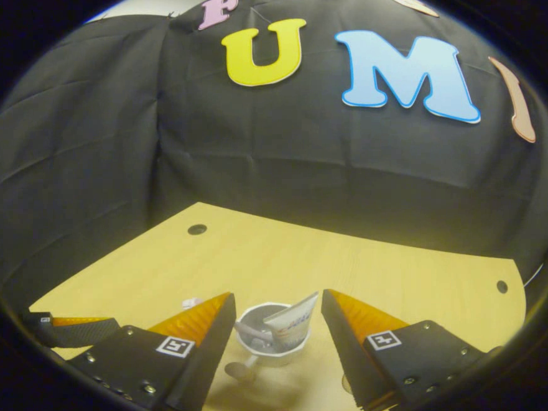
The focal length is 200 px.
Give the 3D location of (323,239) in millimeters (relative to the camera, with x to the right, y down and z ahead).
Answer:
(122, 94, 476)

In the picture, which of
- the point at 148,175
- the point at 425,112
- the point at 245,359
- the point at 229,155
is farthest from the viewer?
the point at 148,175

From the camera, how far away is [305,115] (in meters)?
0.491

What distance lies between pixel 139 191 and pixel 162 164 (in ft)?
0.602

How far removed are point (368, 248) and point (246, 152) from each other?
48.0cm

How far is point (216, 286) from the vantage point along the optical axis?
323 mm

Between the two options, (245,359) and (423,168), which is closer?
(245,359)

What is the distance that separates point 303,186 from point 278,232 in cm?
17.1

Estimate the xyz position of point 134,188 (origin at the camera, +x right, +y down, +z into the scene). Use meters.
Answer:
(-0.631, -0.090, 0.737)

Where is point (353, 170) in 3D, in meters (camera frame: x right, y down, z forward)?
(0.205, -0.102, 0.477)

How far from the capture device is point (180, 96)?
64.4 cm

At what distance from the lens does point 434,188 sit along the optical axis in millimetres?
364

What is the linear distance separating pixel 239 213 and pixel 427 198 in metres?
0.540

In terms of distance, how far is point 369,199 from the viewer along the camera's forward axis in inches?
18.77

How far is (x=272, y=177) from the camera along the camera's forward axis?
60.6 centimetres

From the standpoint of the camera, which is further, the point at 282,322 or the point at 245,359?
the point at 245,359

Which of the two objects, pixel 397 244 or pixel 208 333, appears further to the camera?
pixel 397 244

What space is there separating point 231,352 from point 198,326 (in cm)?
18.8

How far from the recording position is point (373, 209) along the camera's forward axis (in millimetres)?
479

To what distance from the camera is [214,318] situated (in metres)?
0.098

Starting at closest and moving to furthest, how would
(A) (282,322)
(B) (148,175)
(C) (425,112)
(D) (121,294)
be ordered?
(A) (282,322), (D) (121,294), (C) (425,112), (B) (148,175)

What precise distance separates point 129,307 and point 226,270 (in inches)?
8.58

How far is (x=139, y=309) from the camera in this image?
0.243 meters
